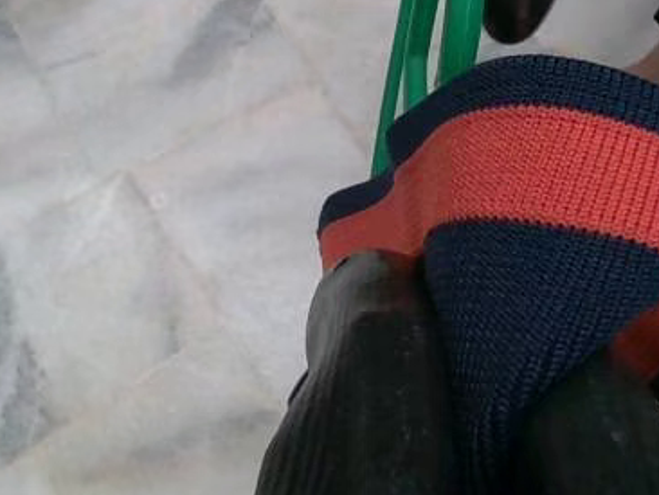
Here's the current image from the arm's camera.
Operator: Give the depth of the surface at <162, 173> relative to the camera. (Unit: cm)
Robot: 95.2 cm
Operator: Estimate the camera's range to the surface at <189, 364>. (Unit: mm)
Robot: 867 mm
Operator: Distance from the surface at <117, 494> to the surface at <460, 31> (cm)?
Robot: 80.4 cm
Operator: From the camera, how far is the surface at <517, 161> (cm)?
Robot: 6.6 cm
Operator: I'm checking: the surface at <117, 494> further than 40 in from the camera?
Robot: no
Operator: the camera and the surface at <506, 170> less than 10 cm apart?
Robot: yes
